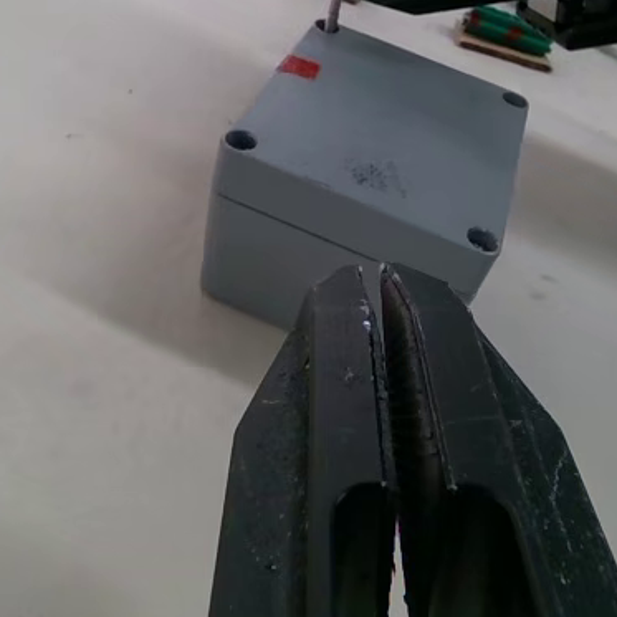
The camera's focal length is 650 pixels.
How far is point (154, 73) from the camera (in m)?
0.25
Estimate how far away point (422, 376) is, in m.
0.07
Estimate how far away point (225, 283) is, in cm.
18.3
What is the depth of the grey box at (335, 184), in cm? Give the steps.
Physical size ~ 7.2 cm
Edges: (222, 140), (499, 249)
Apparent size = sqrt((499 - 222)**2 + (249 - 140)**2) = 298 px
Depth = focal length * physical size / apparent size = 650 * 7.2 / 298 = 15.7 cm
